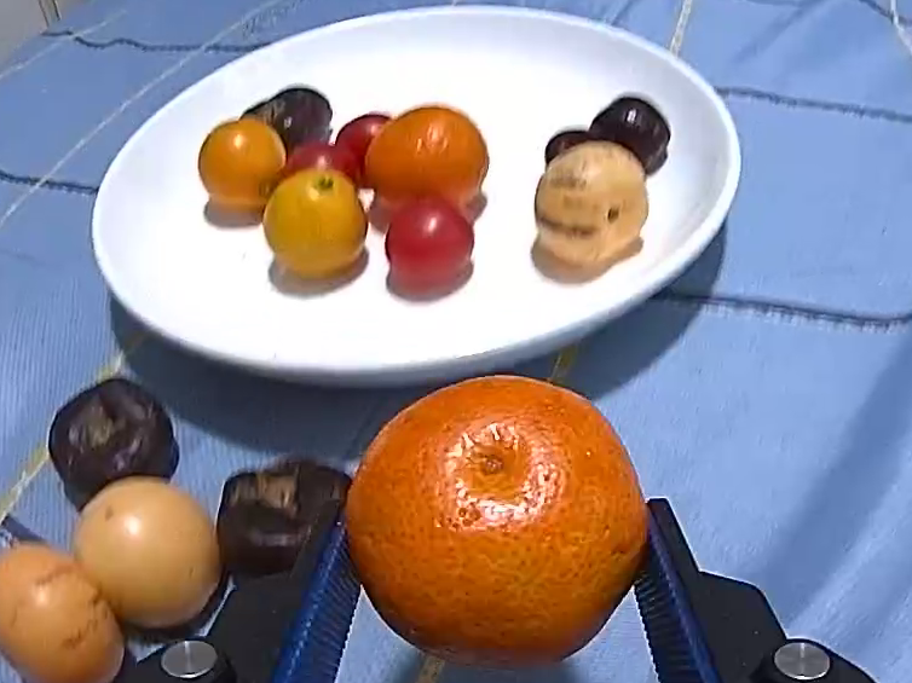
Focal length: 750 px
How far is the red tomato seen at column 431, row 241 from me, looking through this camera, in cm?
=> 24.2 cm
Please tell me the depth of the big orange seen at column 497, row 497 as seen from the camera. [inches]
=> 3.9 in
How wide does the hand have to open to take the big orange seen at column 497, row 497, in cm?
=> 4.4 cm
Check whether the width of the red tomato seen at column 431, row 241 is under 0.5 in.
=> no
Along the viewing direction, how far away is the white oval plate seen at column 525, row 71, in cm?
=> 35.4 cm
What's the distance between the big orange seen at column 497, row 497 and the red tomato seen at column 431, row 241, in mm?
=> 154 mm
